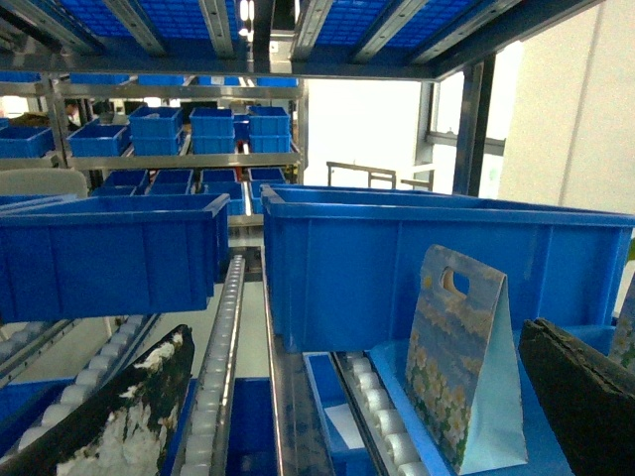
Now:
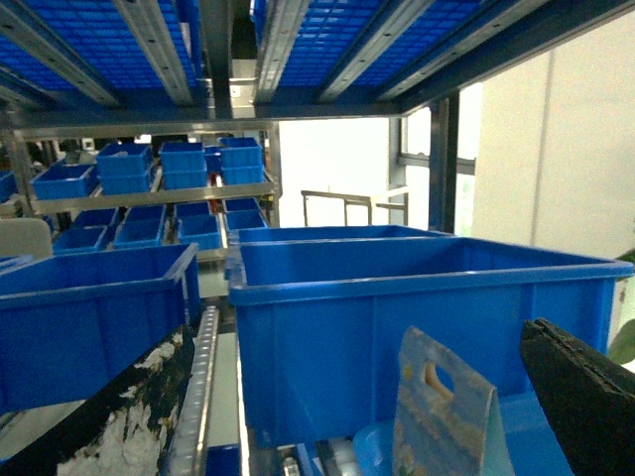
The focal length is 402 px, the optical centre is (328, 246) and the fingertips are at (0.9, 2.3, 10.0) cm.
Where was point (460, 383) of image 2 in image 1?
[476, 279]
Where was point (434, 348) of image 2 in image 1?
[453, 257]
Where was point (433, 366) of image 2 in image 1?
[451, 275]
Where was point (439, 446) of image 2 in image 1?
[451, 339]
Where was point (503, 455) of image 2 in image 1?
[508, 336]
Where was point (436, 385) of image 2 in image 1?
[452, 290]
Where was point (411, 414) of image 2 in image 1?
[427, 319]
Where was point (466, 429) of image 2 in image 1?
[477, 315]
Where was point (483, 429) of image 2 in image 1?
[492, 311]
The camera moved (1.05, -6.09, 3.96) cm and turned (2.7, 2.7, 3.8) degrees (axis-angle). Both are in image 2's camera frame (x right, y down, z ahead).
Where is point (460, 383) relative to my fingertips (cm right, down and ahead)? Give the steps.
Same point in image 1: (476, 279)
Lens distortion: small
Without the rotation = (476, 279) rotated by (-2.7, -2.7, -3.8) degrees = (458, 288)
Disparity in y = 288 - 383 = -95 px
Pixels from centre = 288 - 246 = 42 px
Depth = (focal length * move down - pixels from centre * move ahead) / disparity = (402 * (-6.09) - 42 * 3.96) / (-95) = (-2448.18 - 166.32) / (-95) = -2614.5 / (-95) = 27.5 cm
Right of the camera = (x - centre x) * depth / focal length = (460 - 328) * 27.5 / 402 = 9.0 cm
Down from the camera = (y - centre y) * depth / focal length = (383 - 246) * 27.5 / 402 = 9.4 cm
Offset = (right, down, depth) - fingertips = (9.0, 9.4, 27.5) - (0.9, 2.3, 10.0) = (8.1, 7.1, 17.5) cm
Between the fingers? no
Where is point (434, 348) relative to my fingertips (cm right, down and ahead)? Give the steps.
Same point in image 1: (453, 257)
Lens distortion: small
Without the rotation = (453, 257) rotated by (-2.7, -2.7, -3.8) degrees = (434, 268)
Disparity in y = 268 - 348 = -80 px
Pixels from centre = 268 - 246 = 22 px
Depth = (focal length * move down - pixels from centre * move ahead) / disparity = (402 * (-6.09) - 22 * 3.96) / (-80) = (-2448.18 - 87.12) / (-80) = -2535.3 / (-80) = 31.7 cm
Right of the camera = (x - centre x) * depth / focal length = (434 - 328) * 31.7 / 402 = 8.4 cm
Down from the camera = (y - centre y) * depth / focal length = (348 - 246) * 31.7 / 402 = 8.0 cm
Offset = (right, down, depth) - fingertips = (8.4, 8.0, 31.7) - (0.9, 2.3, 10.0) = (7.5, 5.7, 21.7) cm
Between the fingers? no
